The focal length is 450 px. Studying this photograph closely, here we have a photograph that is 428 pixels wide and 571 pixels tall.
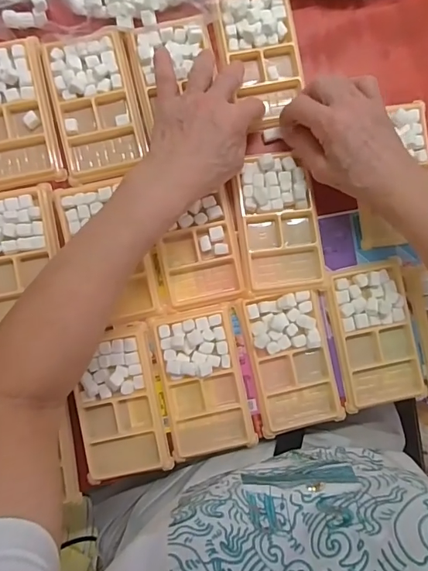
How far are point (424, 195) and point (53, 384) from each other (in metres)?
0.321

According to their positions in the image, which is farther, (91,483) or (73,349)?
(91,483)

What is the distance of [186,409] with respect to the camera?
44.1 cm

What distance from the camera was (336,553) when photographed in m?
0.278

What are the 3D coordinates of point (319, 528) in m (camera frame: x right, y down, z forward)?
(0.068, 0.157, 0.296)

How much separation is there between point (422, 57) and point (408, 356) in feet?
0.977

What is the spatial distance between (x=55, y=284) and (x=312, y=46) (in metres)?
0.340

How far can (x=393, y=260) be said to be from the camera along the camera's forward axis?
1.458 ft

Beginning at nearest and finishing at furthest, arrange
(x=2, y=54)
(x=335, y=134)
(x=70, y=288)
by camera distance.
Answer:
(x=70, y=288)
(x=335, y=134)
(x=2, y=54)

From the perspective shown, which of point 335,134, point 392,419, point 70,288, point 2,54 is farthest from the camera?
point 392,419

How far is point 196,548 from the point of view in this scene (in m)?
0.264

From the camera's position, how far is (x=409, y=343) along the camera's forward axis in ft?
1.444

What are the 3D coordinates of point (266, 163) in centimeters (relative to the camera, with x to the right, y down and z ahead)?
(5.0, -11.4, 42.4)

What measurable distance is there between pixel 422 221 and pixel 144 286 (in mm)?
253

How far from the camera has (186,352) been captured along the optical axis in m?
0.432

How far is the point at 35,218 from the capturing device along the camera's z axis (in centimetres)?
43.2

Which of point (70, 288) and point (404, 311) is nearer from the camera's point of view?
point (70, 288)

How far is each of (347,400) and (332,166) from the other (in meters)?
0.222

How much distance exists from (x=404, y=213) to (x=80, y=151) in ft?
0.989

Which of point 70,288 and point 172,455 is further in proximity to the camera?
point 172,455

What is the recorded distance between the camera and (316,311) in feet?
1.421

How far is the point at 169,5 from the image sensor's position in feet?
1.433

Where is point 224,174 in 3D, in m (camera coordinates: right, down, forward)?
(0.009, -0.092, 0.377)
